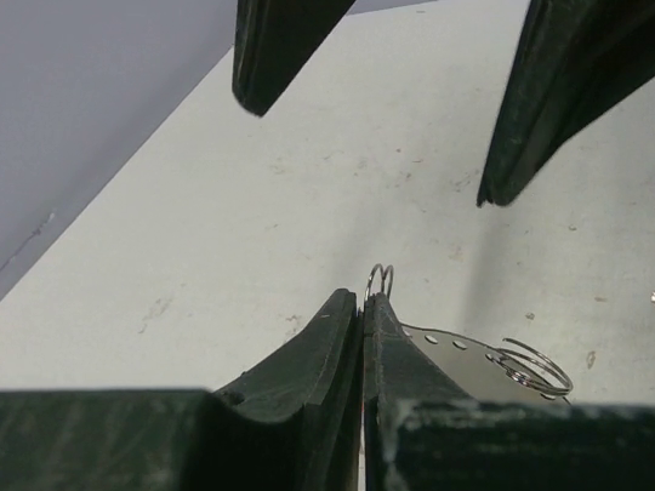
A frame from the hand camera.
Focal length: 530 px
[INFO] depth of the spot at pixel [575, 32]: 11.3 cm.
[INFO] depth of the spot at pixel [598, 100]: 14.0 cm.
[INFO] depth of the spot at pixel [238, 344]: 39.1 cm.
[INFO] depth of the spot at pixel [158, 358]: 41.4 cm.
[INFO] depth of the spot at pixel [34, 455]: 3.3 cm.
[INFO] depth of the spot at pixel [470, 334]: 32.2 cm.
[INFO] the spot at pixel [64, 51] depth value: 64.5 cm.
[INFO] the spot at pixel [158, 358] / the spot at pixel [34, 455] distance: 40.3 cm.
